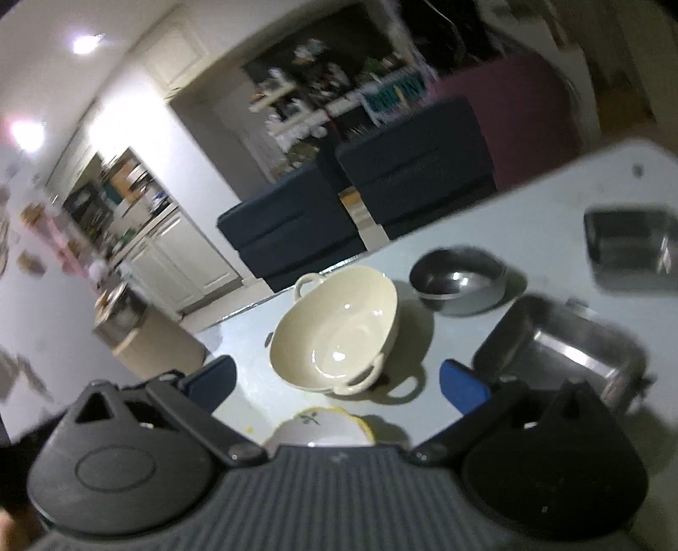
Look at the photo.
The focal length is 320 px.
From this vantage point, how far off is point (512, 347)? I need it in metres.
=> ~0.27 m
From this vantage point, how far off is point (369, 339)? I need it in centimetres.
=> ~39 cm
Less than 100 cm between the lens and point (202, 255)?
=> nope
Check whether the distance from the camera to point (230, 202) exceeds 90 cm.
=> yep
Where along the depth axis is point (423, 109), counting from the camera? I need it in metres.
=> ~0.67 m
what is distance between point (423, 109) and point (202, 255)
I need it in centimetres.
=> ~208 cm
